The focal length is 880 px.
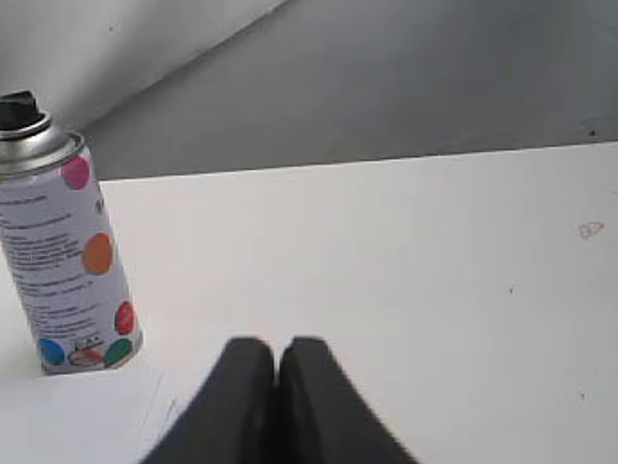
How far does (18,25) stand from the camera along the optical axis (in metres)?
0.979

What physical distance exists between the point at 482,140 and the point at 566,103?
0.315 ft

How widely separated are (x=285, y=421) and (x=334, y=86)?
2.964ft

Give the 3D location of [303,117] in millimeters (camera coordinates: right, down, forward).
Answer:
(-6, -131, 1005)

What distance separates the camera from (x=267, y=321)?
52.7 centimetres

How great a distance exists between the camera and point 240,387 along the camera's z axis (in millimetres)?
102

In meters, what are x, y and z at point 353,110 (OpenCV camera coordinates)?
(0.050, -0.138, 0.994)

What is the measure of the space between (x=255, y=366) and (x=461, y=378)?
35.6 cm

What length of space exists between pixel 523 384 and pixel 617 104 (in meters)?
0.598

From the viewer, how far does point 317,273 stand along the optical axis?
1.871 feet

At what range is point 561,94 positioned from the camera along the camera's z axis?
0.958m

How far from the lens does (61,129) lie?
1.537 ft

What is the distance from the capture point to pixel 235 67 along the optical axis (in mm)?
984

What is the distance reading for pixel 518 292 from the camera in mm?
515

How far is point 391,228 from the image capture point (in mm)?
610

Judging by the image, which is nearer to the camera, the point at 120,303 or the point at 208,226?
the point at 120,303

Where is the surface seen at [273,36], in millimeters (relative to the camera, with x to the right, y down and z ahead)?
(-39, -215, 963)

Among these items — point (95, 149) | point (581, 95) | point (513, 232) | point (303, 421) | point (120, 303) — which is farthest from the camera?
point (95, 149)

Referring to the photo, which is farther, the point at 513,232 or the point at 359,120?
the point at 359,120

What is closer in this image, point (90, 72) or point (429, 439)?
point (429, 439)

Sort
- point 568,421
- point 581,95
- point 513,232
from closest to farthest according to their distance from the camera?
point 568,421, point 513,232, point 581,95

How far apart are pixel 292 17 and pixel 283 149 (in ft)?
0.513

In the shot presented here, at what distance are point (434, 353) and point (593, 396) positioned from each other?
0.083 m
